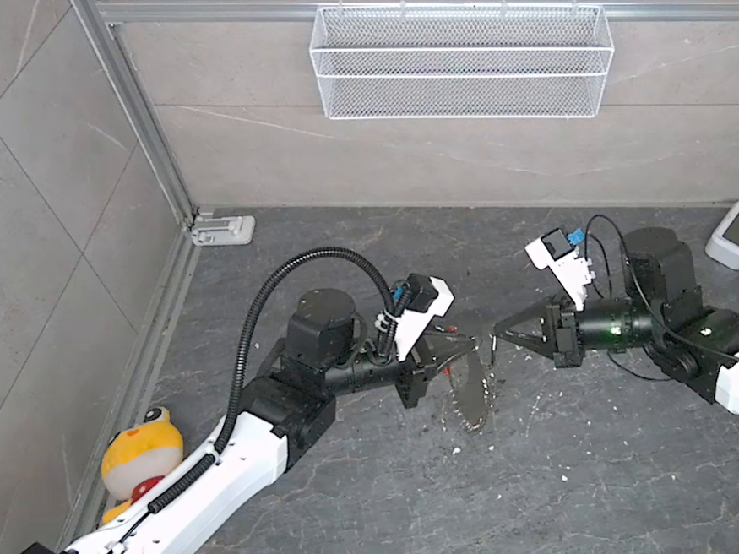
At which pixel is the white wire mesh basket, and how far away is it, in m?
(393, 68), 0.904 m
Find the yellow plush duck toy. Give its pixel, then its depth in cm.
(137, 455), 83.1 cm
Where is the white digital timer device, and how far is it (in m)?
(733, 242), 1.125 m
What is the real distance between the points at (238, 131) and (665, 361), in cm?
86.3
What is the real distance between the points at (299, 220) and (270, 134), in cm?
17.5
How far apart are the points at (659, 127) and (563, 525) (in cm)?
71.0
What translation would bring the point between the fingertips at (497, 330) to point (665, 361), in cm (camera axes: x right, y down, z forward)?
15.6, 1.6, -12.5
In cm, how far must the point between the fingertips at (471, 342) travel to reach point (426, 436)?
26.1
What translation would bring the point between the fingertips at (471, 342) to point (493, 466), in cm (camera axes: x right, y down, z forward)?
3.7, 20.3, 16.1
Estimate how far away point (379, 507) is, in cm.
86.0
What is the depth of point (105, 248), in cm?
99.8
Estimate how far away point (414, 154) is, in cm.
118.0
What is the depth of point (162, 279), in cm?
119.3
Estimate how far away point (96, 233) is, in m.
0.975
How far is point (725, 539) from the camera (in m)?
0.836
